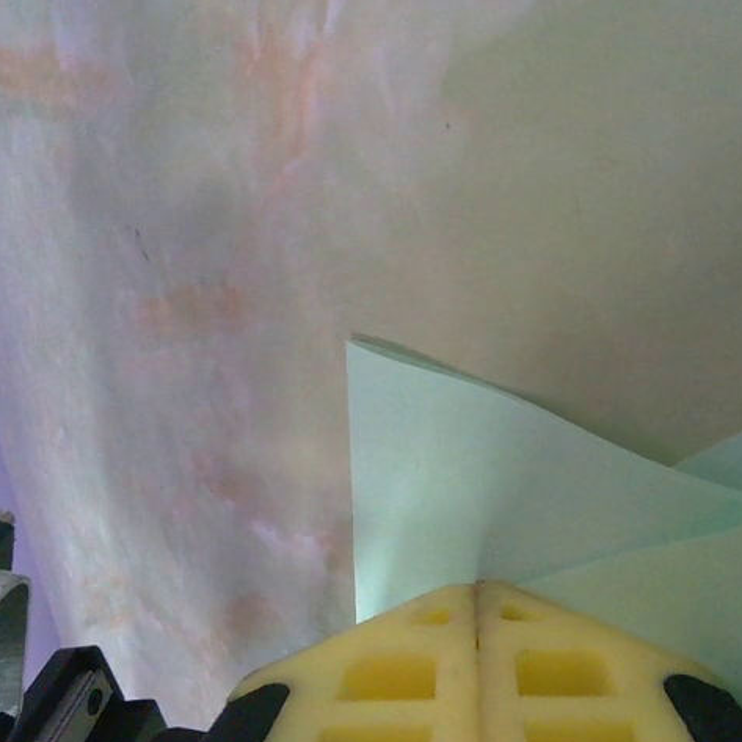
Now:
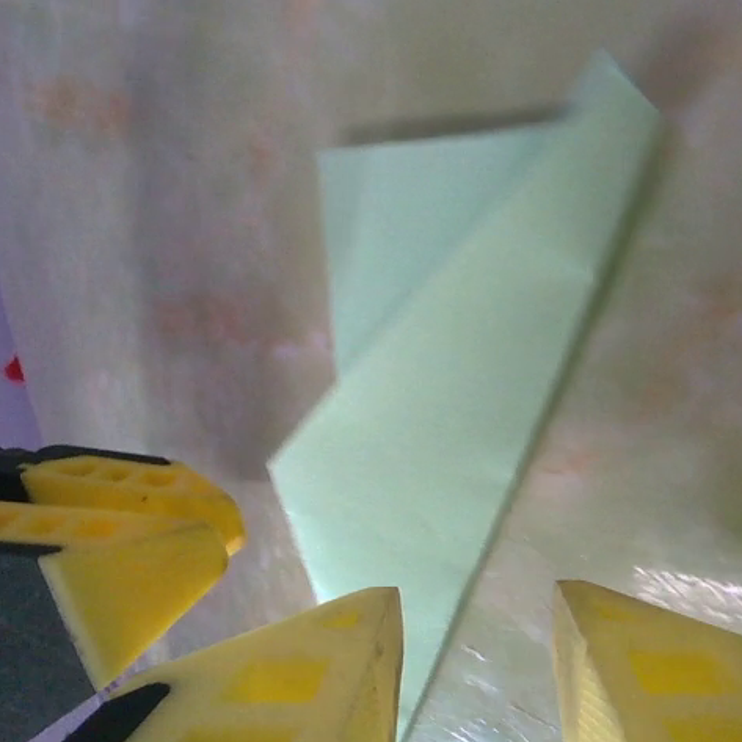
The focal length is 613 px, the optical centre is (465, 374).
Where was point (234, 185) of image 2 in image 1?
[201, 315]
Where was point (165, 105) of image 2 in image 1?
[114, 181]
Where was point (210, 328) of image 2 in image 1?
[176, 455]
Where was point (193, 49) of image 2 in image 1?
[147, 128]
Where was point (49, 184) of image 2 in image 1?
out of view
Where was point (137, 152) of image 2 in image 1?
[83, 219]
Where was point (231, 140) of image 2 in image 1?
[197, 259]
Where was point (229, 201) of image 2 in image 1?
[196, 330]
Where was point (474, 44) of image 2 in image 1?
[576, 303]
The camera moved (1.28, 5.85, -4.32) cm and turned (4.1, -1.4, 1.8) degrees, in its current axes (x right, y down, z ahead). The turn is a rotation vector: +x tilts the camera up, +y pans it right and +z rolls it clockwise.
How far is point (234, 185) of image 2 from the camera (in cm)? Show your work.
Match in image 1: (201, 315)
Lens distortion: small
Without the rotation = (201, 315) rotated by (-4.1, 1.4, -1.8) degrees = (219, 367)
Shift in y = 367 - 185 = 182 px
Pixels from centre = 367 - 374 = -7 px
Depth = (focal length * move down - pixels from centre * move ahead) / shift = (613 * 5.85 - (-7) * (-4.32)) / 182 = (3586.05 - 30.24) / 182 = 3555.81 / 182 = 19.5 cm
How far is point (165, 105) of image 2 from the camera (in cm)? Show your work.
Match in image 1: (114, 181)
Lens distortion: small
Without the rotation = (114, 181) rotated by (-4.1, 1.4, -1.8) degrees = (135, 241)
Shift in y = 241 - 105 = 136 px
Pixels from centre = 241 - 374 = -133 px
Depth = (focal length * move down - pixels from centre * move ahead) / shift = (613 * 5.85 - (-133) * (-4.32)) / 136 = (3586.05 - 574.56) / 136 = 3011.49 / 136 = 22.1 cm
